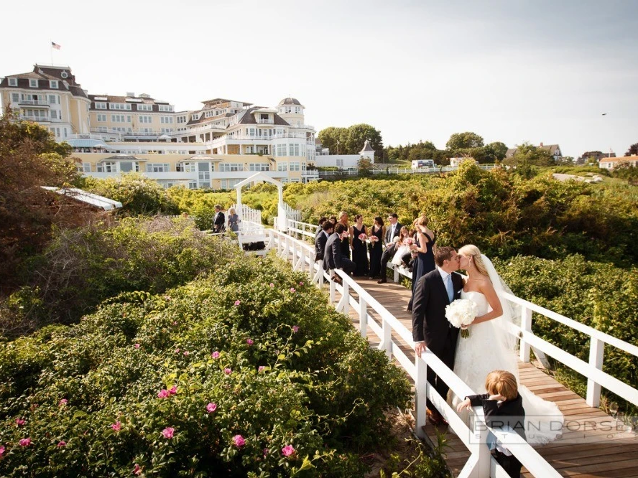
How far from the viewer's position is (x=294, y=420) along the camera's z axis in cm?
310

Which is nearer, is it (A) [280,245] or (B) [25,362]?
(B) [25,362]

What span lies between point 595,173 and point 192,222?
137 feet

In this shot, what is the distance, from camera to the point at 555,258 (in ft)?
37.0

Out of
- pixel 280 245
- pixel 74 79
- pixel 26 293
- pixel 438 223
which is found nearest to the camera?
pixel 26 293

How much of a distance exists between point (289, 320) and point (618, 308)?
473 centimetres

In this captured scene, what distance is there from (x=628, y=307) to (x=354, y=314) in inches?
171

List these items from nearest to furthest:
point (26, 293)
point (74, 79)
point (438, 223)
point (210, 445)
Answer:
point (210, 445)
point (26, 293)
point (438, 223)
point (74, 79)

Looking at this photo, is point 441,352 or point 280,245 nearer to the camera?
point 441,352

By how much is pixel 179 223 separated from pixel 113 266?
4315 millimetres

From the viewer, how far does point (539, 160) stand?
49.5 metres

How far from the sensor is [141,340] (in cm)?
522

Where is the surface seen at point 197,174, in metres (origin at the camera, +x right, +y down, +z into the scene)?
(-15.89, -8.48, 55.37)

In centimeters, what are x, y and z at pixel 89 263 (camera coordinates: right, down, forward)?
(-473, 50, 872)

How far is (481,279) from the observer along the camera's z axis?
14.6 feet

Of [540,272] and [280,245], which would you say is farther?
[280,245]

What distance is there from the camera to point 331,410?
12.8ft

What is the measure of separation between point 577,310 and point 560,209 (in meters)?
7.06

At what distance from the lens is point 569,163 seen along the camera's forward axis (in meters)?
61.5

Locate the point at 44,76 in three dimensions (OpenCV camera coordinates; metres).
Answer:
(-43.70, -25.86, 67.24)

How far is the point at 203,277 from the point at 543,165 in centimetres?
4924

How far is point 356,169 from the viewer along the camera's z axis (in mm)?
64687

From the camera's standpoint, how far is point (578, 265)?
862cm
